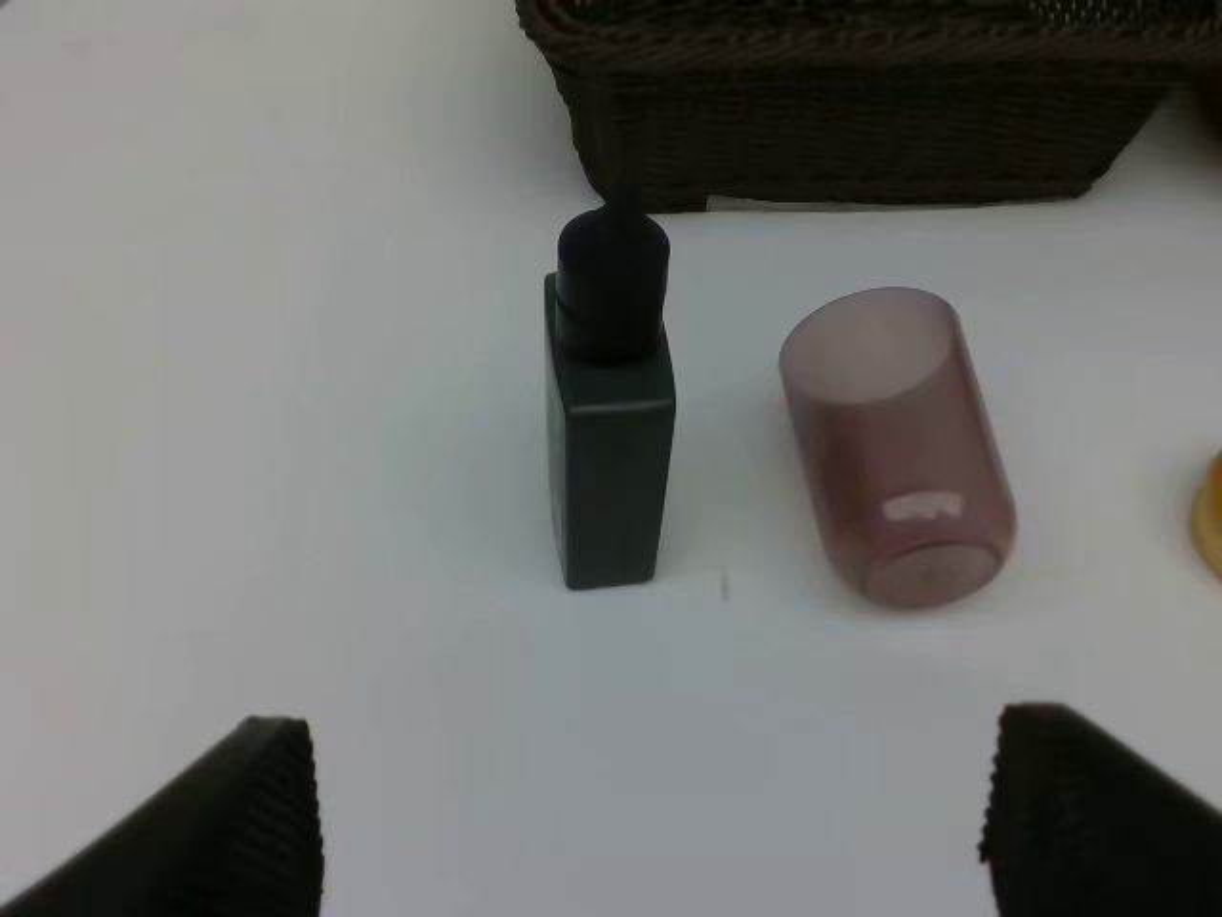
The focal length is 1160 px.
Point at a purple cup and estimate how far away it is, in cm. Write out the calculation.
Location: (900, 449)
Edges: (857, 292), (939, 604)
Size in the image = √((939 - 857)² + (604 - 292)²) = 323 px
Actual size ≈ 11.3 cm
Depth = focal length × actual size / size in the image = 1160 × 11.3 / 323 = 40.6 cm
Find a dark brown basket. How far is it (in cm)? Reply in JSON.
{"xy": [841, 115], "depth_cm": 48.2}
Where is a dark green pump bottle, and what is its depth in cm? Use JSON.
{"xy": [615, 419], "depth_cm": 32.5}
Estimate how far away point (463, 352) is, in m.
0.486
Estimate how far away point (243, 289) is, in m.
0.504
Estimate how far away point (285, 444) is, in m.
0.454
